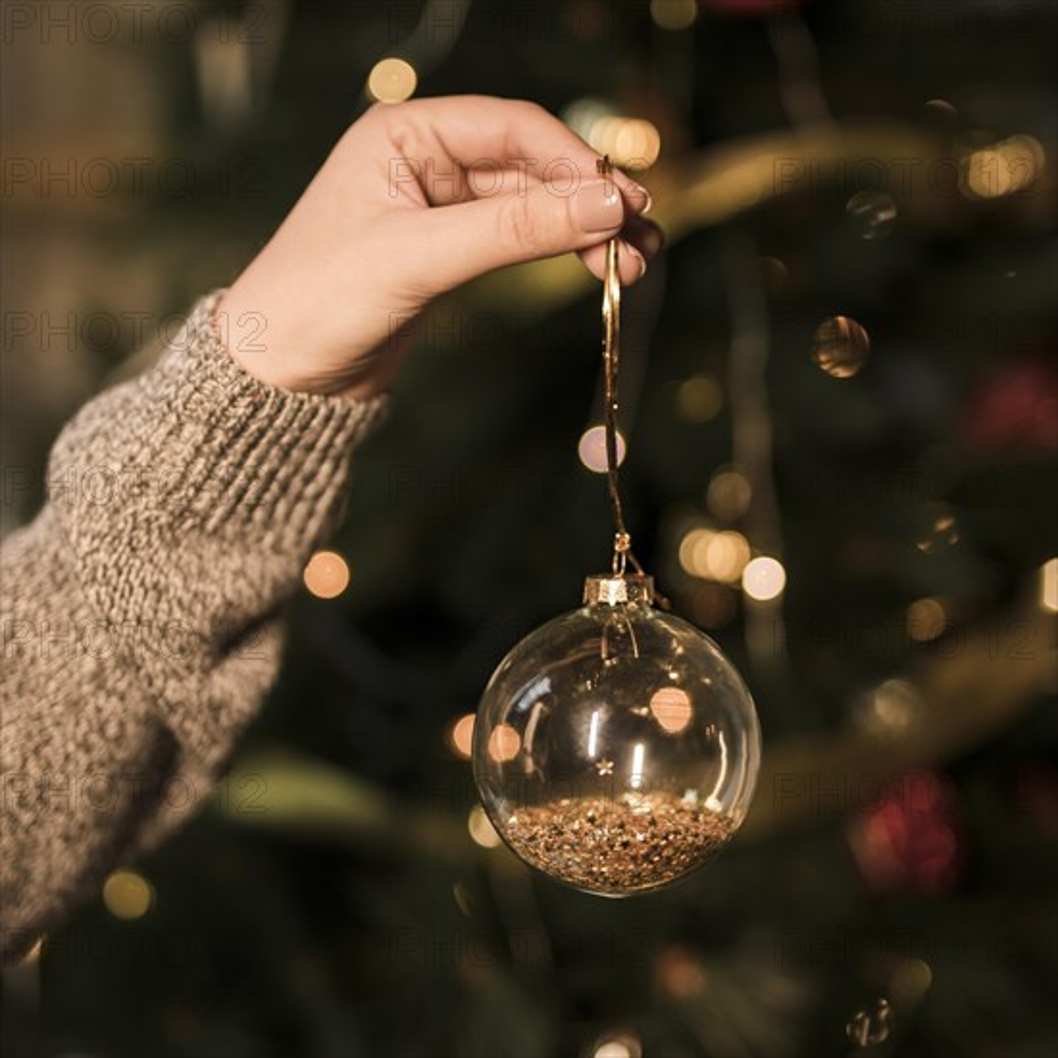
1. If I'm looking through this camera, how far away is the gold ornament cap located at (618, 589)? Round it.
0.59 meters
